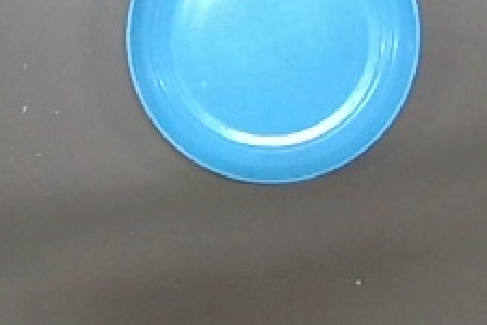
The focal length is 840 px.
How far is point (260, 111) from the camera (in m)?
0.588
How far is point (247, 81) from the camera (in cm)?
58.6
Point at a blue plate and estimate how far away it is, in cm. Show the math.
Position in the image: (271, 37)
Edges: (126, 35), (418, 35)
Size in the image = 418 - 126 = 292 px
Real size ≈ 19.9 cm
Depth = focal length · real size / size in the image = 840 · 19.9 / 292 = 57.2 cm
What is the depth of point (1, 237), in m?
0.603
